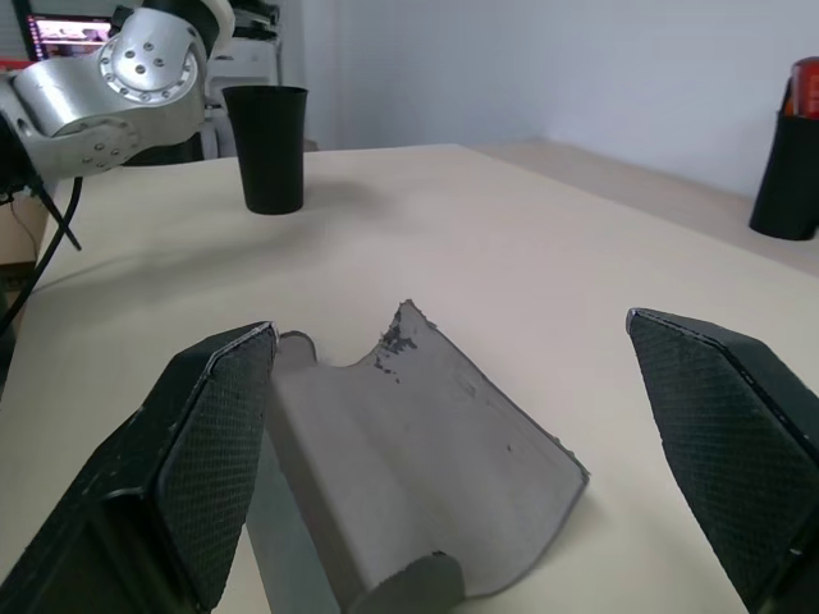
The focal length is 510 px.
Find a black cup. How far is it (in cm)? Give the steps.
Position in the image: (271, 188)
Edges: (237, 150), (302, 150)
Apparent span = 302 - 237 = 65 px
True span ≈ 6.4 cm
Depth = focal length * true span / apparent span = 510 * 6.4 / 65 = 50.2 cm
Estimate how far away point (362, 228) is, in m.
0.490
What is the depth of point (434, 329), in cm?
26.7
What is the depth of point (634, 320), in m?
0.098
